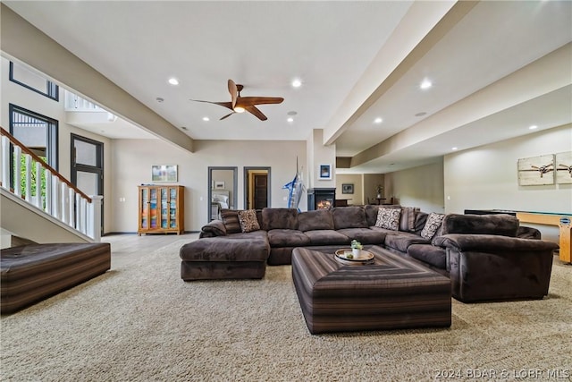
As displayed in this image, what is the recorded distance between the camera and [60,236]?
3.50 meters

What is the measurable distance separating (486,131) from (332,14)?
410 centimetres

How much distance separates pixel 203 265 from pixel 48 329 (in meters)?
1.32

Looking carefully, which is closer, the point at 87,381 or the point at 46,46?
the point at 87,381

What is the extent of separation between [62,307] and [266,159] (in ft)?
17.2

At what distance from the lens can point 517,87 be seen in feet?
9.56

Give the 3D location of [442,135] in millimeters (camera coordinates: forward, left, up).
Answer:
(4438, -3300, 1166)

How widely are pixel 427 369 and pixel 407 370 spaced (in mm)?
132

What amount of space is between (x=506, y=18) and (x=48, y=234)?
6425mm

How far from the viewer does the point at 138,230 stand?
598 cm

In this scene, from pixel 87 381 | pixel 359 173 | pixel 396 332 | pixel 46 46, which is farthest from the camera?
pixel 359 173

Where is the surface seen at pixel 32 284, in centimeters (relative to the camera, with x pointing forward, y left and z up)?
(209, 251, -93)

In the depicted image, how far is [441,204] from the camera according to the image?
7.76m

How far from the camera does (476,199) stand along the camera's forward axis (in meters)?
5.59

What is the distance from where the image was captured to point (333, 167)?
5449 millimetres

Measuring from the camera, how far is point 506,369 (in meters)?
1.29

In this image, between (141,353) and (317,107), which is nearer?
(141,353)

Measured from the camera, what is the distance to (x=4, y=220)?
292 centimetres

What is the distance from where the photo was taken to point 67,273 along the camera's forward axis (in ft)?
7.97

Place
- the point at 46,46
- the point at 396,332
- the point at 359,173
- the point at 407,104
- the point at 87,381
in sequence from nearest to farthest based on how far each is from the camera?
the point at 87,381 → the point at 396,332 → the point at 46,46 → the point at 407,104 → the point at 359,173

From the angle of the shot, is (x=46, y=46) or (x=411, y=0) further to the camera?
(x=46, y=46)

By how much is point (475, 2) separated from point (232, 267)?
3.27 m

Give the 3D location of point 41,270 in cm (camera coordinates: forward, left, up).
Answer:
(218, 252, -82)
